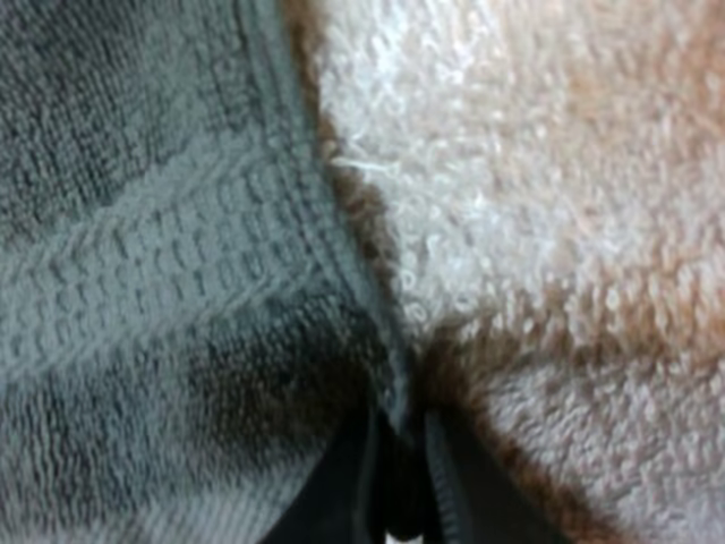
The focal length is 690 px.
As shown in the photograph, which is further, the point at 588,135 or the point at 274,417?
the point at 274,417

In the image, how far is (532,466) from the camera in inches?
4.18

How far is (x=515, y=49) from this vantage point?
90 mm

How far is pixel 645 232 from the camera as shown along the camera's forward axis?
91 mm

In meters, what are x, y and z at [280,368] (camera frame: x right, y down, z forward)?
(-0.016, 0.015, 0.118)

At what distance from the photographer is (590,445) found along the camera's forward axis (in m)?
0.102

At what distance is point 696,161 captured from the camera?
0.086 meters

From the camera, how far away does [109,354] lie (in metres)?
0.128

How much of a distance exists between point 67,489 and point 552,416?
96 mm

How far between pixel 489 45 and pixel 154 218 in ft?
0.208

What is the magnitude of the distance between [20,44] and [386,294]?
7.6 cm

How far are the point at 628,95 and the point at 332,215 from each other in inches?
1.80

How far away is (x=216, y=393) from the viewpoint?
0.402 feet

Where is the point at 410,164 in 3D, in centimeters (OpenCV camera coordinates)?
(0.6, -1.7, 10.0)

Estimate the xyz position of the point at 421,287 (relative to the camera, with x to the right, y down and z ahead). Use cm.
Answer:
(0.8, 0.1, 10.3)

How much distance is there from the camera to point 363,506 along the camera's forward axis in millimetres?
84

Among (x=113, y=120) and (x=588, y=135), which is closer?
(x=588, y=135)

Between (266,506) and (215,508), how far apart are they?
11 millimetres

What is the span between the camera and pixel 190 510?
132 millimetres

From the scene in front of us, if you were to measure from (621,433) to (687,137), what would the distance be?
0.042 meters

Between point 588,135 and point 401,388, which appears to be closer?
point 588,135
